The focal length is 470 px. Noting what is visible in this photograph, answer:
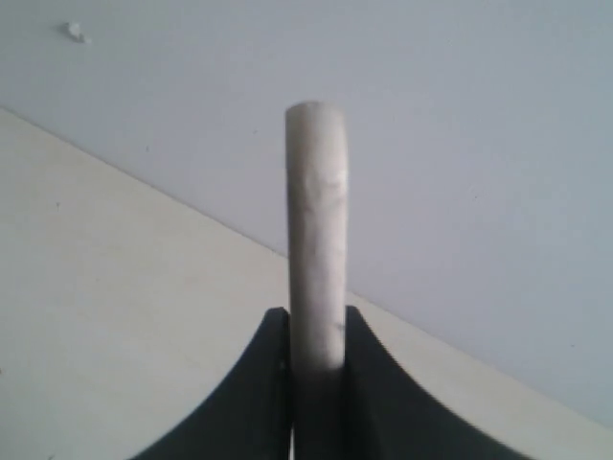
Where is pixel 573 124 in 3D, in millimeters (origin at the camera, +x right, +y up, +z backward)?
(182, 60, -323)

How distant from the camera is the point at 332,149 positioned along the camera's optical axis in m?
0.081

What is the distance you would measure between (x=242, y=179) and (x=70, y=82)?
177 mm

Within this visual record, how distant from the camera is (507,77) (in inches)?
12.45

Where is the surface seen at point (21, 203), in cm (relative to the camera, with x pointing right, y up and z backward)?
(-24.8, 0.8, -41.7)

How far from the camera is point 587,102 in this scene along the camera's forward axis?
12.26 inches

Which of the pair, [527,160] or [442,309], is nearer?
[527,160]

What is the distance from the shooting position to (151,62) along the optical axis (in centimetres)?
39.4

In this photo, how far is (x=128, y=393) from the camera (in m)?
0.352

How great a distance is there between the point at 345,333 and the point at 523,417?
1.585 feet

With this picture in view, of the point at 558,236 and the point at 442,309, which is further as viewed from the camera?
the point at 442,309

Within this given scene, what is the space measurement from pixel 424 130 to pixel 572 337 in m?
0.258

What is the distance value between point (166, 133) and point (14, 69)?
15.1 centimetres

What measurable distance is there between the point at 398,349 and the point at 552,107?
0.274 metres

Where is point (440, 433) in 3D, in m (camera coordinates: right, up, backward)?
(0.019, -0.031, -0.066)

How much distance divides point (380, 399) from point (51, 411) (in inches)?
12.84

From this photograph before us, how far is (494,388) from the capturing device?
0.499 metres

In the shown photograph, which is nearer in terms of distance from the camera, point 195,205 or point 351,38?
point 351,38

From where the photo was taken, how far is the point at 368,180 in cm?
40.4

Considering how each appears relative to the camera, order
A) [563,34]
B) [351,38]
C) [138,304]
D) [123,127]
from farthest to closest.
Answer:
[123,127], [138,304], [351,38], [563,34]

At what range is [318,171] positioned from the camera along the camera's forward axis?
8.1 cm

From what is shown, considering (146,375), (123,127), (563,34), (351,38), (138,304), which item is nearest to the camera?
(563,34)

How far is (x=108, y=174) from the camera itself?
477mm
